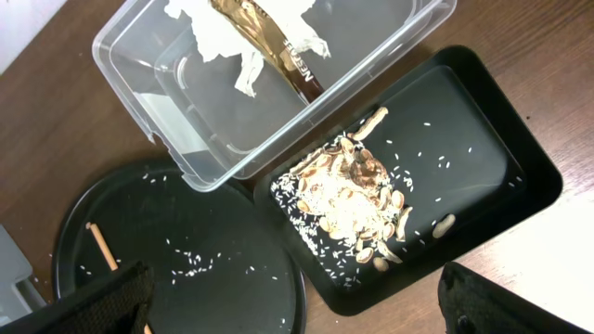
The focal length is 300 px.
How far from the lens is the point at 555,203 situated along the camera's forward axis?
32.0 centimetres

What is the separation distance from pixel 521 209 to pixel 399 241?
130 millimetres

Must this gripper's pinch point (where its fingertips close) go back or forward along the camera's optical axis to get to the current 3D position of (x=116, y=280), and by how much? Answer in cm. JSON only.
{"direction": "back", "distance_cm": 1.8}

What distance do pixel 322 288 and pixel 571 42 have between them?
374 mm

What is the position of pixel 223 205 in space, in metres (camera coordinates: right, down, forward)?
(-0.091, 0.050, 0.385)

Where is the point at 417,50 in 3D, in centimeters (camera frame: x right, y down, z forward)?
(13.6, -12.8, 33.2)

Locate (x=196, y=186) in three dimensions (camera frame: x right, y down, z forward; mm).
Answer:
(-90, 18, 277)

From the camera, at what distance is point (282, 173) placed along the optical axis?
36.9 centimetres

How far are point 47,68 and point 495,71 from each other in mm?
571

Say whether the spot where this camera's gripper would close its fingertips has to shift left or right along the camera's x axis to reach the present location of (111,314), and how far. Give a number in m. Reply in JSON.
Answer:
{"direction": "left", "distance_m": 0.046}

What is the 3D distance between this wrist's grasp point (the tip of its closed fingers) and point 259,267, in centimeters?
30.8

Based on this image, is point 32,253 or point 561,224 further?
point 32,253

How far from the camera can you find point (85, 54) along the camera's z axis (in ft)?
1.335

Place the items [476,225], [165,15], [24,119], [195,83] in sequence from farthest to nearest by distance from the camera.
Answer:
[24,119] > [195,83] > [476,225] > [165,15]

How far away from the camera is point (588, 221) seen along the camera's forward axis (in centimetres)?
31.6

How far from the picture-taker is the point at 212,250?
0.394m

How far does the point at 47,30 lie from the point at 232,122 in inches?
11.78

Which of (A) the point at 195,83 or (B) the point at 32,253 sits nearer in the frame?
(A) the point at 195,83

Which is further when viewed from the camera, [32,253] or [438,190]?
[32,253]

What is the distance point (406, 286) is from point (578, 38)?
0.310m

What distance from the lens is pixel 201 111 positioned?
37.9 centimetres

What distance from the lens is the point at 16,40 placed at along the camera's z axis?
40.8cm

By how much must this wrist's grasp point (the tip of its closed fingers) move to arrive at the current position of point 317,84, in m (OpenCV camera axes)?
(0.025, -0.121, 0.223)

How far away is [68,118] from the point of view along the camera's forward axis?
0.421 meters

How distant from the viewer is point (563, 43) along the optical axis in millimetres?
305

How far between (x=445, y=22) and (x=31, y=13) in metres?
0.512

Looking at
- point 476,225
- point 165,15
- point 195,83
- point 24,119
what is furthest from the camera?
point 24,119
